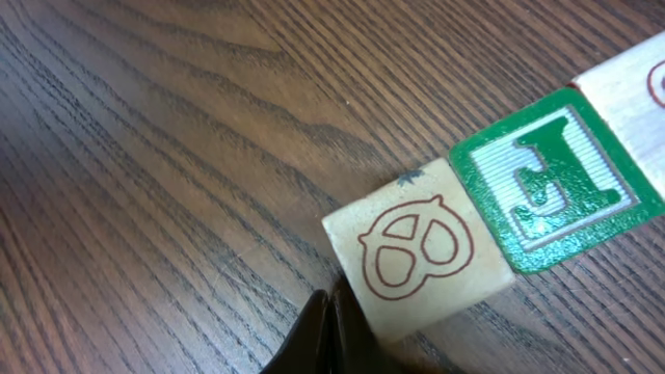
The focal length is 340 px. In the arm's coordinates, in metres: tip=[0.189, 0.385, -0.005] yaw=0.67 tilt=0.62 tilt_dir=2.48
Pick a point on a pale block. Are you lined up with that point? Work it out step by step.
Pale block: at (621, 86)
Spot straight below the gripper: (331, 305)
Offset right in the image ~ 0.063 m
Offset up in the image ~ 0.049 m
Image right, in the arm's axes = (cos(yaw), sin(yaw)) = (cos(0.67), sin(0.67)) = (0.784, 0.621)
Image up, in the arm's axes = (-sin(yaw), cos(yaw)) = (-0.621, 0.784)
Move = offset right * image right + offset up * image up = 0.063 * (0.784, 0.621) + 0.049 * (-0.621, 0.784) = (0.019, 0.078) m
Goal = tip + move = (0.189, 0.385) + (0.019, 0.078) = (0.208, 0.463) m
Distance to move = sqrt(0.019**2 + 0.078**2) = 0.080 m
Lined up (within 0.02 m)? 0.080 >= 0.02, so no
